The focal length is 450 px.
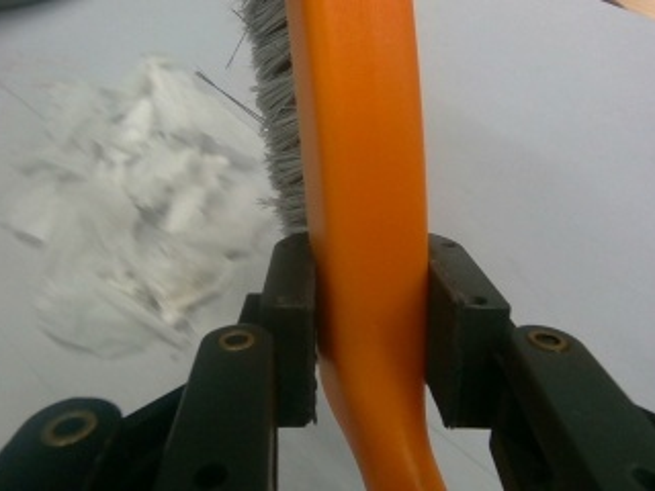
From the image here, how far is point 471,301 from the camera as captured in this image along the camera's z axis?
0.077 metres

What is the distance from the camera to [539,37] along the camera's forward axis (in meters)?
0.285

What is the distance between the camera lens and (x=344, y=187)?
0.274 feet

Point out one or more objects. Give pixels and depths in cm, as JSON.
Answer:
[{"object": "hand brush", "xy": [363, 193], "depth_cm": 8.4}]

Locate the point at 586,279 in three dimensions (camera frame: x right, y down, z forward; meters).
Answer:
(0.121, 0.016, 0.208)

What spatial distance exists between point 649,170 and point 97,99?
32.1 cm

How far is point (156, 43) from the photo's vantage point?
0.295 meters

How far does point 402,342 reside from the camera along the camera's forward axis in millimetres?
89

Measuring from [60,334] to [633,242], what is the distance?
27.5 centimetres

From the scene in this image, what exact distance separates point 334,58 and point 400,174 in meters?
0.024

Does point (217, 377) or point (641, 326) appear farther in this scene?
point (641, 326)

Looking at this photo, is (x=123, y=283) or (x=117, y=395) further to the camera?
(x=123, y=283)

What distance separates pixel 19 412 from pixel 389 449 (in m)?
0.175

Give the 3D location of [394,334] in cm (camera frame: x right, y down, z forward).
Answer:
(1.3, 1.8, 8.9)

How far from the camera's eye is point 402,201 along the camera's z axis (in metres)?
0.085

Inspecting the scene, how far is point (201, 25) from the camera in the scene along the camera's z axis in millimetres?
302

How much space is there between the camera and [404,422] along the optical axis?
91 mm

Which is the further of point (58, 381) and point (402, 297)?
point (58, 381)
